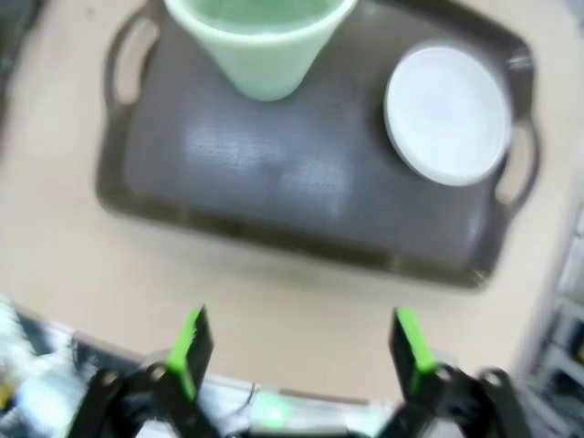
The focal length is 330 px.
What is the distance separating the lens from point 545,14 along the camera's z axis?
27.7 centimetres

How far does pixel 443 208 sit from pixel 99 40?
0.386 m

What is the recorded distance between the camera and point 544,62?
0.944 feet

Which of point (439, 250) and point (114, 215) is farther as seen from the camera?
point (439, 250)

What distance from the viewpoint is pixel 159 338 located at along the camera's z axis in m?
0.313

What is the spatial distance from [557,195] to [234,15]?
1.306 feet

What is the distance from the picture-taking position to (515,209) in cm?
28.3

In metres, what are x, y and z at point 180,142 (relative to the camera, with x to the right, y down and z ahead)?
(-0.104, -0.074, 0.278)

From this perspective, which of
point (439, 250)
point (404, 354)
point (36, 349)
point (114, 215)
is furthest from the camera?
point (36, 349)

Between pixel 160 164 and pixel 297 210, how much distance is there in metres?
0.132

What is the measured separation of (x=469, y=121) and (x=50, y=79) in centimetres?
42.6

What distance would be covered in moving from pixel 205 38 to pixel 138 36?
20.7 centimetres

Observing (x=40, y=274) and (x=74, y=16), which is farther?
(x=40, y=274)

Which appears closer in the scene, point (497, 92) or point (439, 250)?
point (497, 92)

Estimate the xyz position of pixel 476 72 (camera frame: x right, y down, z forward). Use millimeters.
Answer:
(155, -132, 235)

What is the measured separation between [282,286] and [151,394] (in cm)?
22.1

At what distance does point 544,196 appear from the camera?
315 millimetres

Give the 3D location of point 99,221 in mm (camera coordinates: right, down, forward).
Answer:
(-194, -4, 288)

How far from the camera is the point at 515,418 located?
0.247 feet

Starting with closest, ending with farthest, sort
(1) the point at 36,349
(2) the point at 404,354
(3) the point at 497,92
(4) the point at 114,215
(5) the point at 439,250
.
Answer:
(2) the point at 404,354 → (3) the point at 497,92 → (4) the point at 114,215 → (5) the point at 439,250 → (1) the point at 36,349

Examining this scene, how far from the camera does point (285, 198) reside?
29.3cm

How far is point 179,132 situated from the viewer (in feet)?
0.905

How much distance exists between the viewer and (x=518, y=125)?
281 mm
